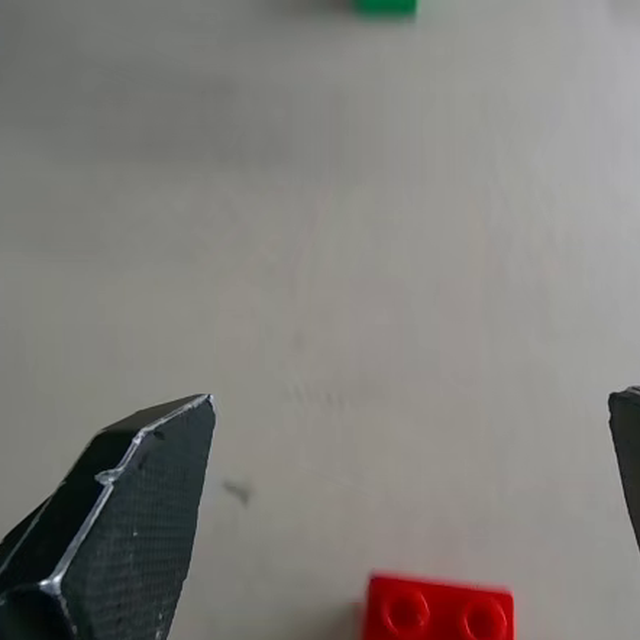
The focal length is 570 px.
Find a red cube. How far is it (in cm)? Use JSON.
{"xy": [435, 636], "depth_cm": 11.5}
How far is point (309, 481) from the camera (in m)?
0.16
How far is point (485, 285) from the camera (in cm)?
20.6
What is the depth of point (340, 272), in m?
0.20
